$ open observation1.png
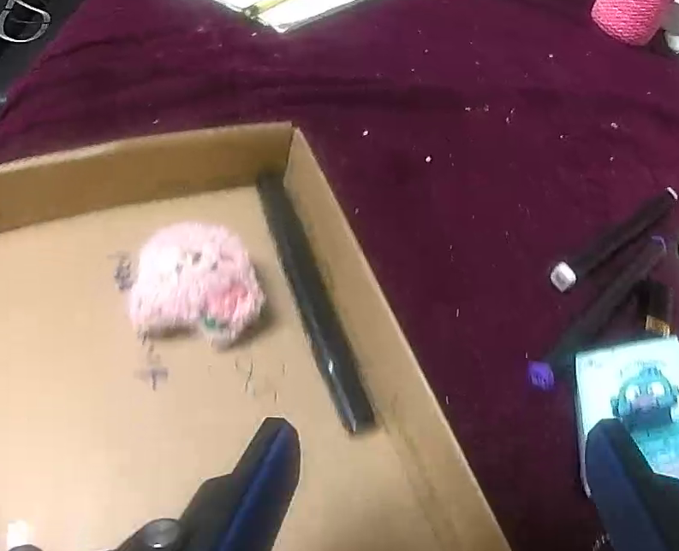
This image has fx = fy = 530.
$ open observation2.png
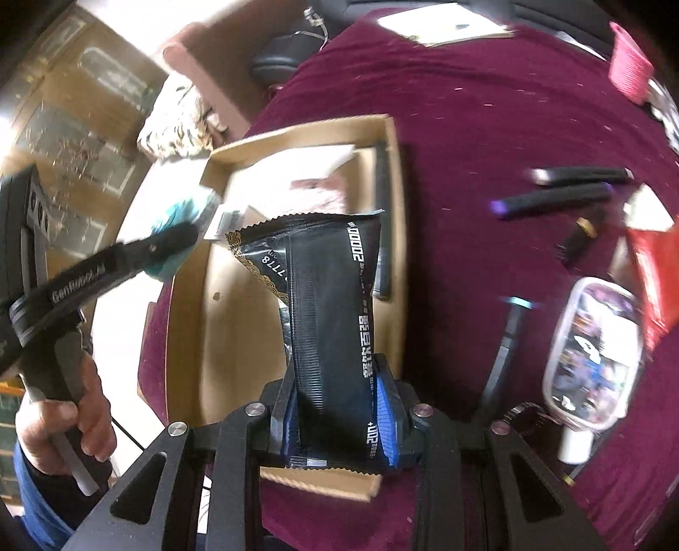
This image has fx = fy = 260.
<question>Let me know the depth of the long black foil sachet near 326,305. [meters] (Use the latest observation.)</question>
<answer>From the look of it, the long black foil sachet near 326,305 is 0.101 metres from the camera.</answer>
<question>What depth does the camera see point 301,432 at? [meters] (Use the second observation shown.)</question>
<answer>Point 301,432 sits 0.091 metres from the camera.</answer>
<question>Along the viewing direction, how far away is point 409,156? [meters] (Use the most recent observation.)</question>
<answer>The depth of point 409,156 is 0.217 metres.</answer>
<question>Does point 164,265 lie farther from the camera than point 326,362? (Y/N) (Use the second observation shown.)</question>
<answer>Y.</answer>
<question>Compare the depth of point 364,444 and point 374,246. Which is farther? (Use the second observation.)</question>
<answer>Of point 364,444 and point 374,246, the one farther from the camera is point 374,246.</answer>
